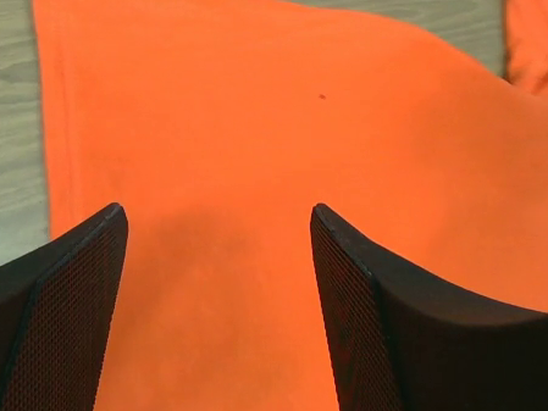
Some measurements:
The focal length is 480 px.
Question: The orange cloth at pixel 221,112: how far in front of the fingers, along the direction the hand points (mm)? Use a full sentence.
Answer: Counting only the direction the gripper points, the orange cloth at pixel 221,112 is ahead of the jaw tips by 140 mm.

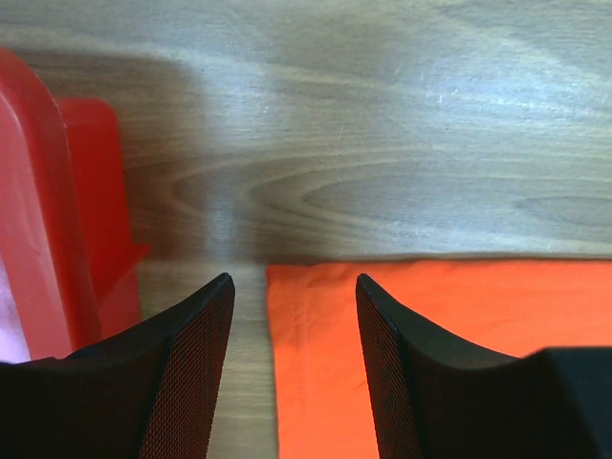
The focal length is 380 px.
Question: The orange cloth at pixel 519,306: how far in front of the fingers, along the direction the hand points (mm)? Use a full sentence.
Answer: Counting only the direction the gripper points, the orange cloth at pixel 519,306 is ahead of the jaw tips by 10 mm.

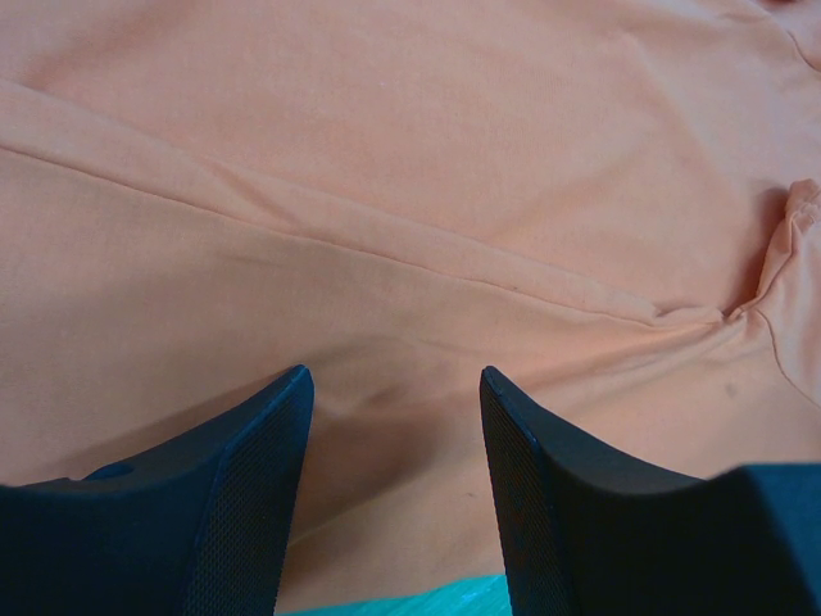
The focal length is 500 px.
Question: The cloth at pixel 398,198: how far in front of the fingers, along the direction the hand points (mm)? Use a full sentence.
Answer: Counting only the direction the gripper points, the cloth at pixel 398,198 is ahead of the jaw tips by 61 mm.

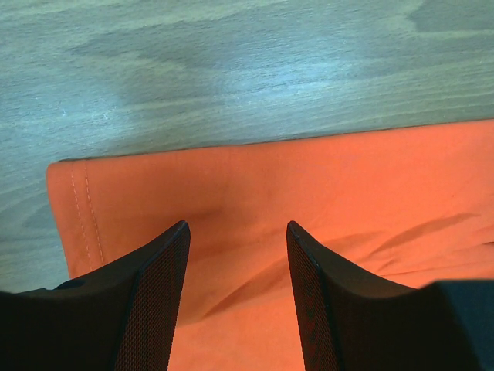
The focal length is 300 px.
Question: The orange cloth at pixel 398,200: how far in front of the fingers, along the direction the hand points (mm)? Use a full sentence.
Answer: Counting only the direction the gripper points, the orange cloth at pixel 398,200 is ahead of the jaw tips by 50 mm.

